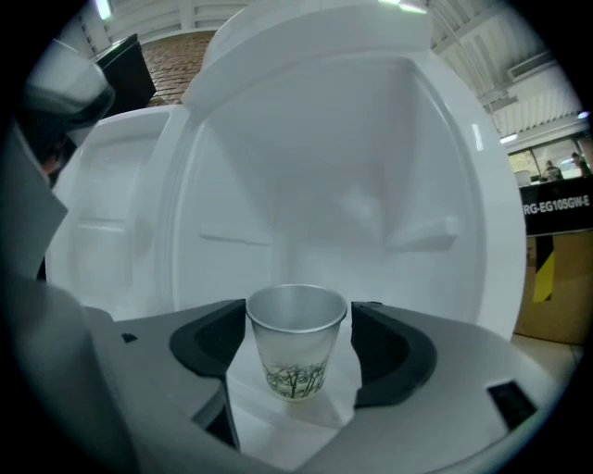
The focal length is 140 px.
1. Locate the cup and estimate the distance from the camera (centimeters).
(295, 351), 6.0 centimetres
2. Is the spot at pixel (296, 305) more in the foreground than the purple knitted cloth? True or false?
I can't tell, because I don't see any purple knitted cloth.
